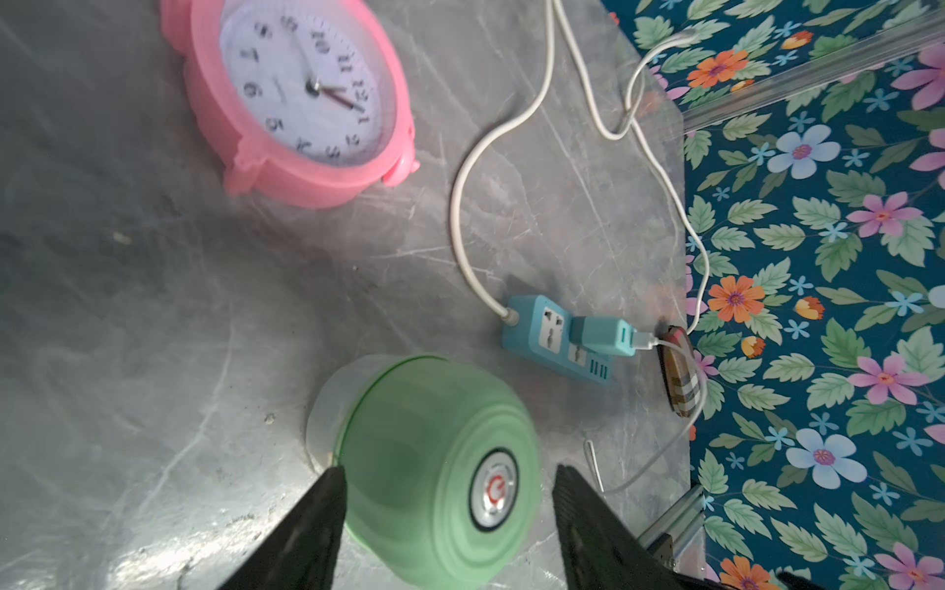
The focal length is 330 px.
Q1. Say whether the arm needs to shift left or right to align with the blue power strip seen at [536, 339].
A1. Right

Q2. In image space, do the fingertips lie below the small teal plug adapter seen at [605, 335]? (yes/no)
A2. Yes

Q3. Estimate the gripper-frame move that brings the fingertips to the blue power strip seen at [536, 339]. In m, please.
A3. 0.069 m to the right, then 0.072 m down, then 0.177 m forward

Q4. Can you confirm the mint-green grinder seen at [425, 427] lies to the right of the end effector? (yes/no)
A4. No

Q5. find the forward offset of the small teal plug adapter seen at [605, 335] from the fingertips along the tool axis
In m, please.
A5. 0.187 m

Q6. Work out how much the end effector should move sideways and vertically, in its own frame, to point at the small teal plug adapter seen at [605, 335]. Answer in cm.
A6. 13.4 cm to the right, then 7.5 cm down

